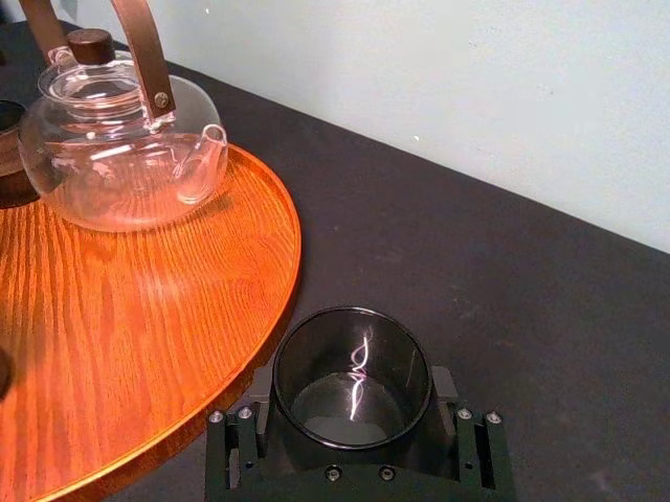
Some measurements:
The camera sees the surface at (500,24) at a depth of 296 millimetres.
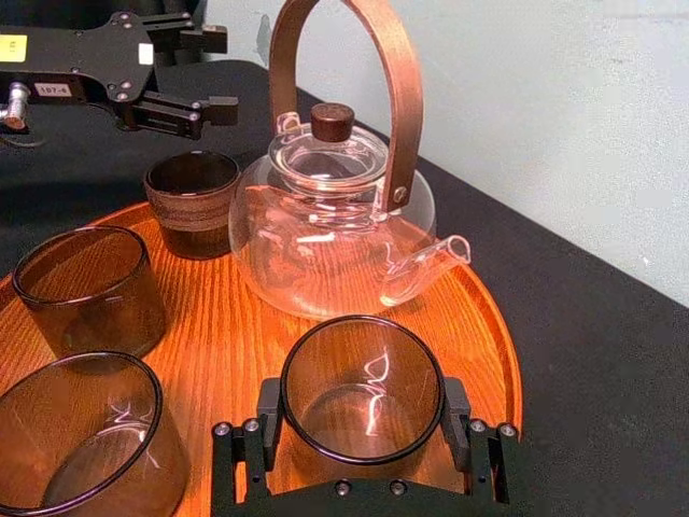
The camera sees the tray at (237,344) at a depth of 268 millimetres.
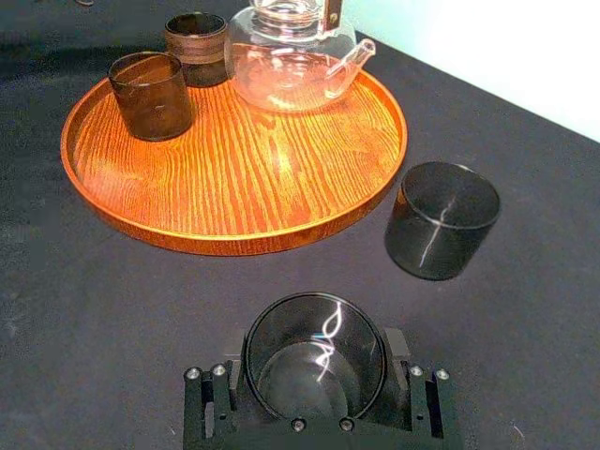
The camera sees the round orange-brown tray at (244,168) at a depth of 337 millimetres.
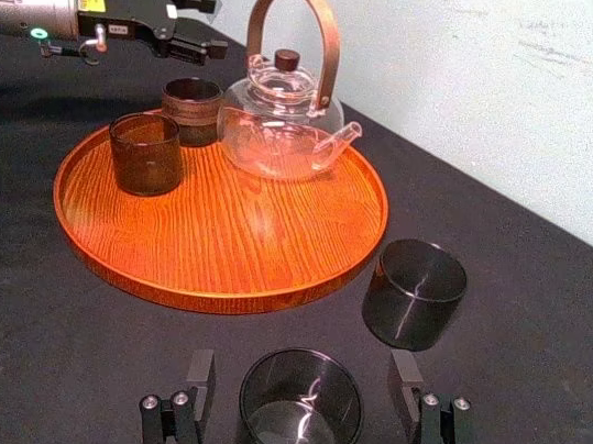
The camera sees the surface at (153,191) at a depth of 422 millimetres.
